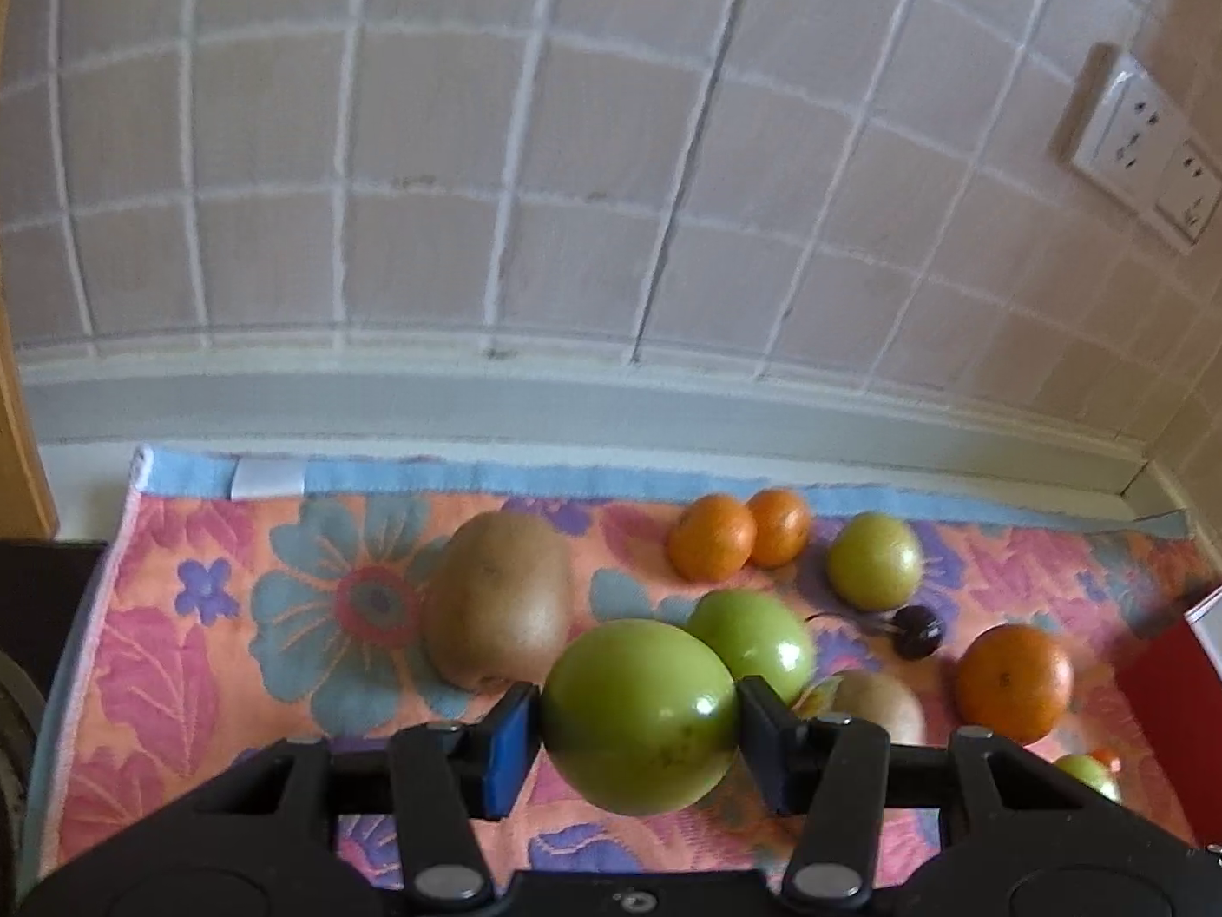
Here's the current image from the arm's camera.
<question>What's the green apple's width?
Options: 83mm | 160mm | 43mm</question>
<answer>43mm</answer>
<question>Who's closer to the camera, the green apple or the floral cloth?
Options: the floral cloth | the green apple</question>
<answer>the green apple</answer>
